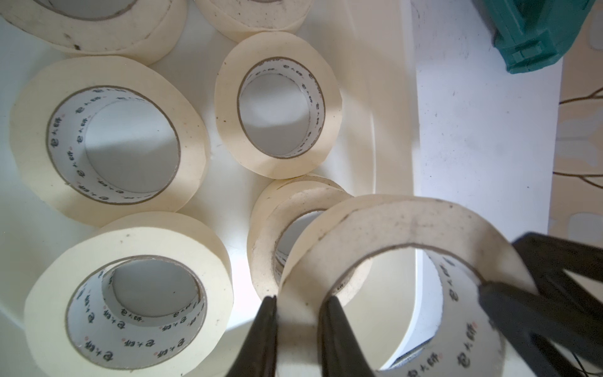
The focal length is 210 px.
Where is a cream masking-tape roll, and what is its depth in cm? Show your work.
Position in the image: (275, 52)
Opposite edges: (214, 105), (341, 105)
Size in the image = 341 − 214 = 127 px
Physical size ≈ 11.2 cm
Distance = focal length × physical size / size in the image = 210 × 11.2 / 127 = 18.5 cm
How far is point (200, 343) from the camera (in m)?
0.158
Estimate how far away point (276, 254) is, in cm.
17.2
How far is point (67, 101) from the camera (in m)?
0.140
